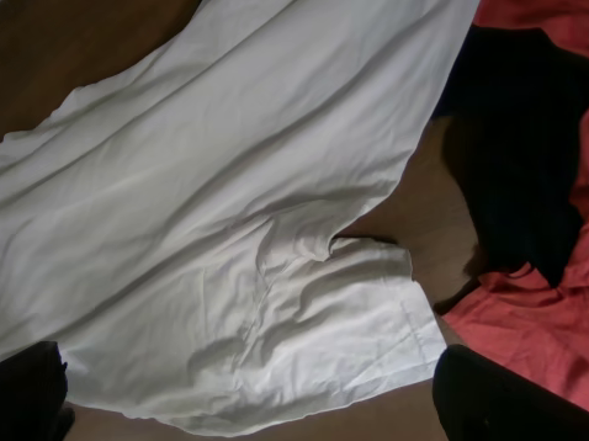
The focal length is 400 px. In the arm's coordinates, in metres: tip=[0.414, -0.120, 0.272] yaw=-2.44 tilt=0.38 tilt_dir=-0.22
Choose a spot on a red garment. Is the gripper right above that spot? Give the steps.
Red garment: pixel (563, 334)
Spot straight below the gripper: (324, 219)
Gap right in the image ≈ 0.186 m
Gap up in the image ≈ -0.080 m
Image right, in the arm's axes = (cos(yaw), sin(yaw)) = (cos(-2.44), sin(-2.44)) = (-0.764, -0.645)
Image up, in the arm's axes = (-sin(yaw), cos(yaw)) = (0.645, -0.764)
Move = gap right * image right + gap up * image up = 0.186 * (-0.764, -0.645) + (-0.080) * (0.645, -0.764) = (-0.194, -0.059) m
Target = tip + move = (0.414, -0.120) + (-0.194, -0.059) = (0.220, -0.179) m
Distance to move = sqrt((-0.194)^2 + (-0.059)^2) = 0.203 m
Lined up (within 0.02 m)? 0.203 >= 0.02, so no
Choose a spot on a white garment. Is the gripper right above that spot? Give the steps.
White garment: pixel (122, 238)
Spot straight below the gripper: (324, 219)
Gap right in the image ≈ -0.206 m
Gap up in the image ≈ -0.027 m
Image right, in the arm's axes = (cos(yaw), sin(yaw)) = (cos(-2.44), sin(-2.44)) = (-0.764, -0.645)
Image up, in the arm's axes = (-sin(yaw), cos(yaw)) = (0.645, -0.764)
Move = gap right * image right + gap up * image up = -0.206 * (-0.764, -0.645) + (-0.027) * (0.645, -0.764) = (0.140, 0.153) m
Target = tip + move = (0.414, -0.120) + (0.140, 0.153) = (0.554, 0.033) m
Distance to move = sqrt(0.140^2 + 0.153^2) = 0.207 m
Lined up (within 0.02 m)? 0.207 >= 0.02, so no
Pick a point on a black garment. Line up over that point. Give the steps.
Black garment: pixel (525, 88)
Spot straight below the gripper: (324, 219)
Gap right in the image ≈ 0.144 m
Gap up in the image ≈ 0.106 m
Image right, in the arm's axes = (cos(yaw), sin(yaw)) = (cos(-2.44), sin(-2.44)) = (-0.764, -0.645)
Image up, in the arm's axes = (-sin(yaw), cos(yaw)) = (0.645, -0.764)
Move = gap right * image right + gap up * image up = 0.144 * (-0.764, -0.645) + 0.106 * (0.645, -0.764) = (-0.042, -0.174) m
Target = tip + move = (0.414, -0.120) + (-0.042, -0.174) = (0.372, -0.294) m
Distance to move = sqrt((-0.042)^2 + (-0.174)^2) = 0.179 m
Lined up to begin with (within 0.02 m)? 0.179 >= 0.02, so no
